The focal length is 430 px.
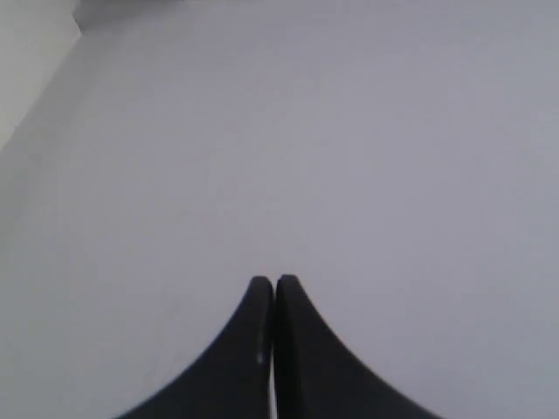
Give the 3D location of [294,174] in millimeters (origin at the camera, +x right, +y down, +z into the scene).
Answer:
(15, -16, 382)

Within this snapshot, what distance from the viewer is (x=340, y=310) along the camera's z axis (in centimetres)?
30.0

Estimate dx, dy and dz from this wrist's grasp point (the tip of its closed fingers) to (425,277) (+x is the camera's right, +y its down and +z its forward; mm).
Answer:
(103, 27, 180)

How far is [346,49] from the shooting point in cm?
47.2

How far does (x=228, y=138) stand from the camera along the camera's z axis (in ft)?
1.407

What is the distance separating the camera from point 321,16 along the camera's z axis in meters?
0.521

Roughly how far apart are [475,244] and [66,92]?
0.495 meters

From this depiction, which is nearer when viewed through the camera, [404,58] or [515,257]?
[515,257]

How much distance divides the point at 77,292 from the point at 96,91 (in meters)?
0.274

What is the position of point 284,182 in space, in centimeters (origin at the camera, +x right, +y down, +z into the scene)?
(0.5, -0.8, 37.8)

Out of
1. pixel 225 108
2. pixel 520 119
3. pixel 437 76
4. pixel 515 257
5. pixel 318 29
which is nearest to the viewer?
pixel 515 257

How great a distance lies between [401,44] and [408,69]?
43 millimetres

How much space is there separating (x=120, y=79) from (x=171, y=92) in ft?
0.280

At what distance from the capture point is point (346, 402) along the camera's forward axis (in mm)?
62

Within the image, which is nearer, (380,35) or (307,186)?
(307,186)

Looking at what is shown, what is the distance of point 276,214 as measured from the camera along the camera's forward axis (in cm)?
36.1

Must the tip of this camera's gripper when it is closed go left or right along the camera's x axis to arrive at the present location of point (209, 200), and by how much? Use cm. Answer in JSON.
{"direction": "left", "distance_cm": 6.2}

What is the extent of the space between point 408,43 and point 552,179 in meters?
0.208

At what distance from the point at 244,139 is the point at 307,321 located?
34.5 centimetres

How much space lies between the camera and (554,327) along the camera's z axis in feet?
0.868

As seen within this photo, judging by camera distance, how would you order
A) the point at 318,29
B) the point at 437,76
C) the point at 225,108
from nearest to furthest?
the point at 437,76, the point at 225,108, the point at 318,29

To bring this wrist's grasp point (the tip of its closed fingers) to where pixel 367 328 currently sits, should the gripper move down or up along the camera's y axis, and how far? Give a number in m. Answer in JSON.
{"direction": "down", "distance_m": 0.060}

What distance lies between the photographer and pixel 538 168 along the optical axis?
0.330 meters

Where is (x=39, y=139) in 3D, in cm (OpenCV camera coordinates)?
(-27.4, -6.0, 49.8)

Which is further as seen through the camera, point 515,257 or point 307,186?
point 307,186

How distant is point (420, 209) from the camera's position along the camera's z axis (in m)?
0.332

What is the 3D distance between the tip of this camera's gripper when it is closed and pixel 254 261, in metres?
0.220
